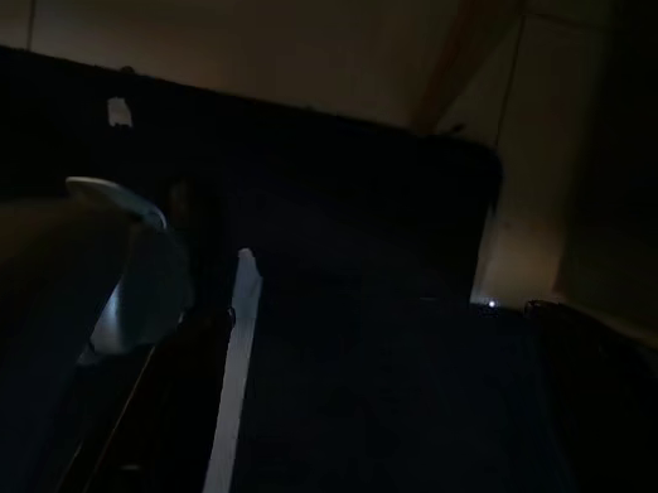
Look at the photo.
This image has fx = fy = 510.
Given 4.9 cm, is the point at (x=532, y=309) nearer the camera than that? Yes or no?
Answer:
no
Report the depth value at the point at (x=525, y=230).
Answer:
about 60.7 cm
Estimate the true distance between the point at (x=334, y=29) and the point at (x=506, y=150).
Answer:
about 24.5 cm
